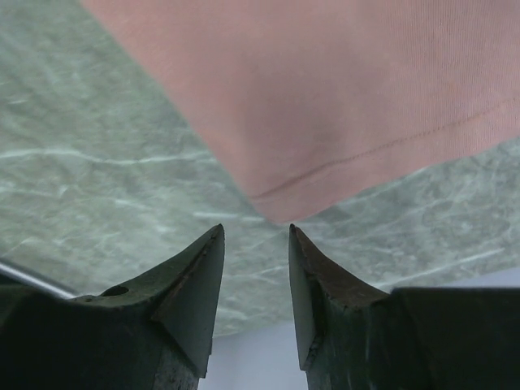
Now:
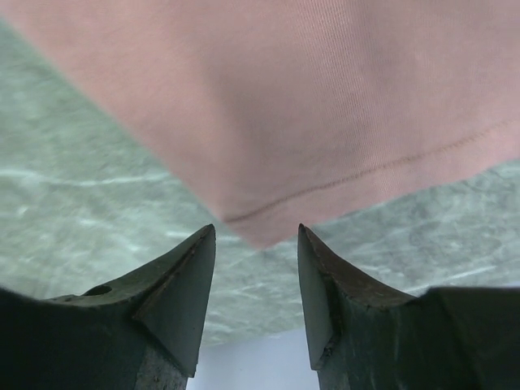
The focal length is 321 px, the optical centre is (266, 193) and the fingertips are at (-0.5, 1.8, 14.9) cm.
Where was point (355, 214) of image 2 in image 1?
[372, 193]
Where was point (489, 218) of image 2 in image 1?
[498, 198]
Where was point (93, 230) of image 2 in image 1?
[125, 210]
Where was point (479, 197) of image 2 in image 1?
[490, 176]
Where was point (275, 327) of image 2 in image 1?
[289, 314]
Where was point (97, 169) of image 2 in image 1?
[137, 148]
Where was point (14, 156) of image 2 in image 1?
[62, 135]
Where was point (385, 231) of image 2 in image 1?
[400, 212]
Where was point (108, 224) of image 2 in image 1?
[140, 204]
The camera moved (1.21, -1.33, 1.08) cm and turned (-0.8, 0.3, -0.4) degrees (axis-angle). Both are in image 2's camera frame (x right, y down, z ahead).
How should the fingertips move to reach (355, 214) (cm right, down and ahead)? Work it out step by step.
Same point in image 1: (372, 193)
Lens distortion: small
Without the rotation = (372, 193) rotated by (0.8, -0.3, 0.4) degrees = (370, 189)
Disparity in y = 189 - 214 = -25 px
Pixels from centre = 189 - 193 = -4 px
Depth = (focal length × move down - pixels from centre × move ahead) / disparity = (321 × (-1.33) - (-4) × 1.08) / (-25) = (-426.93 - (-4.32)) / (-25) = -422.61 / (-25) = 16.9 cm
Right of the camera = (x - centre x) × depth / focal length = (355 - 266) × 16.9 / 321 = 4.7 cm
Down from the camera = (y - centre y) × depth / focal length = (214 - 193) × 16.9 / 321 = 1.1 cm
From the fingertips = (right, down, depth) - fingertips = (4.7, 1.1, 16.9) - (-0.5, 1.8, 14.9) = (5.2, -0.7, 2.0) cm
Would closing now pinch that exact spot? no
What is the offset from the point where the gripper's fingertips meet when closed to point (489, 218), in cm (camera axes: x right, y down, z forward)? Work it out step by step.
Same point in image 1: (498, 198)
Lens distortion: small
Without the rotation = (498, 198) rotated by (0.8, -0.3, 0.4) degrees = (495, 195)
Disparity in y = 195 - 218 = -23 px
Pixels from centre = 195 - 193 = 2 px
Depth = (focal length × move down - pixels from centre × move ahead) / disparity = (321 × (-1.33) - 2 × 1.08) / (-23) = (-426.93 - 2.16) / (-23) = -429.09 / (-23) = 18.7 cm
Right of the camera ≈ 13.2 cm
Down from the camera ≈ 1.5 cm
From the fingertips = (right, down, depth) - fingertips = (13.2, 1.5, 18.7) - (-0.5, 1.8, 14.9) = (13.7, -0.3, 3.8) cm
Would closing now pinch that exact spot? no
